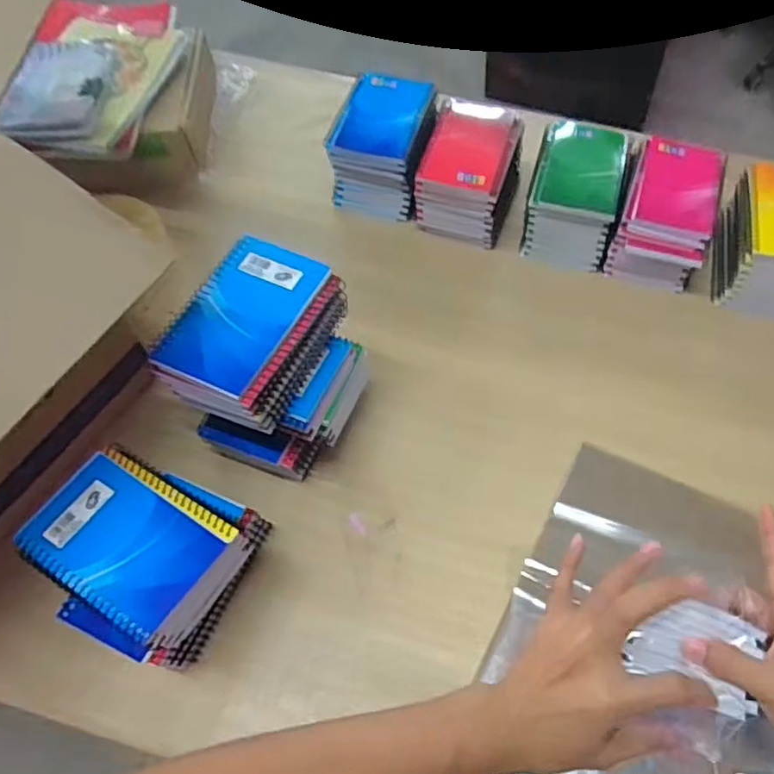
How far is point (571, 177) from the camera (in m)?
0.68
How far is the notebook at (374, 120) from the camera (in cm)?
70.8
